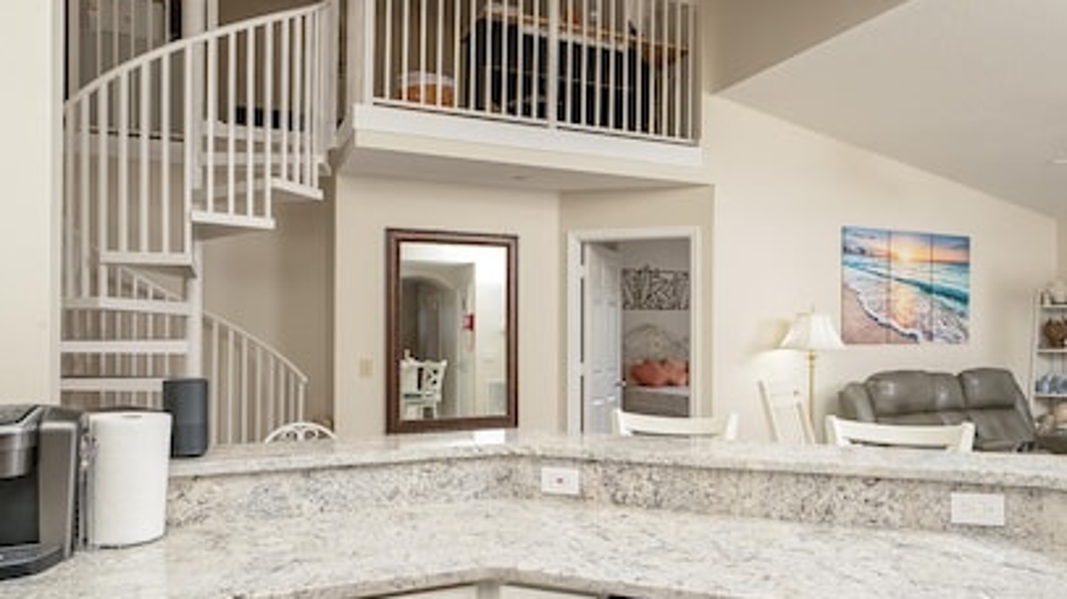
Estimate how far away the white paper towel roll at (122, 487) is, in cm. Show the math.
Endpoints: (128, 410), (126, 548)
True size ≈ 30.4 cm
Apparent size = √((128 - 126)² + (548 - 410)²) = 138 px
Focal length ≈ 790 px
Distance = focal length · true size / apparent size = 790 · 30.4 / 138 = 174.0 cm
